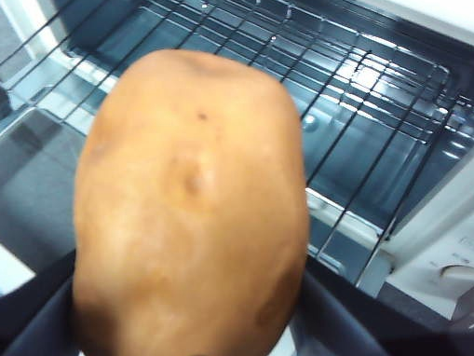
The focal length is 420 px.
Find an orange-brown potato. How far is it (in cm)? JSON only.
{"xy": [188, 217], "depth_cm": 8.2}
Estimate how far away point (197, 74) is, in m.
0.10
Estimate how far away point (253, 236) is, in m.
0.09
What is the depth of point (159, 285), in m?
0.08
